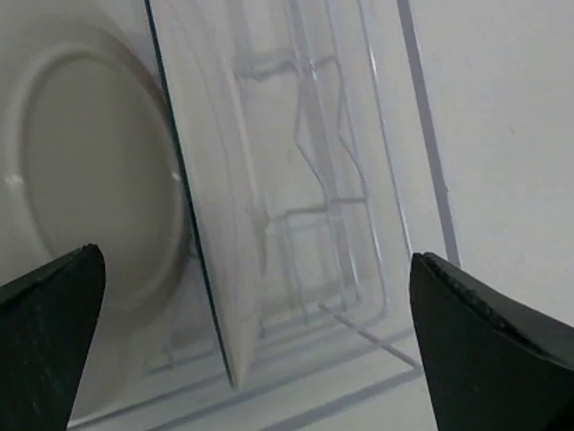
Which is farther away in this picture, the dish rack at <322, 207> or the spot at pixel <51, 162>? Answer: Probably the dish rack at <322, 207>.
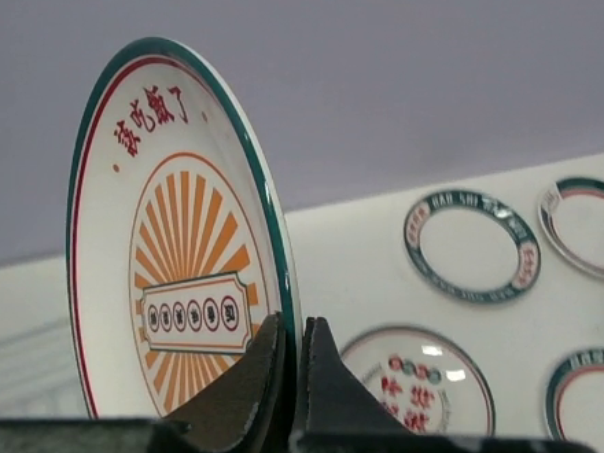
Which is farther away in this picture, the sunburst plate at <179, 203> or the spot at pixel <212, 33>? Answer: Probably the spot at pixel <212, 33>.
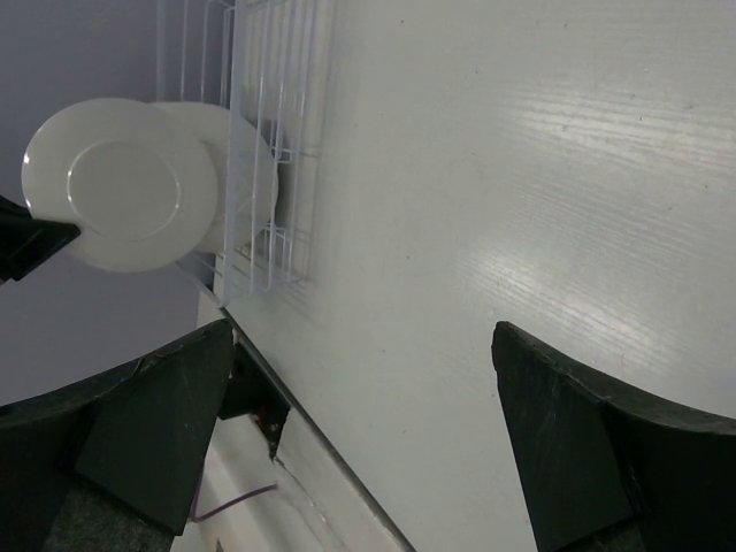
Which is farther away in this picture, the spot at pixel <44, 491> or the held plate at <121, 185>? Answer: Probably the held plate at <121, 185>.
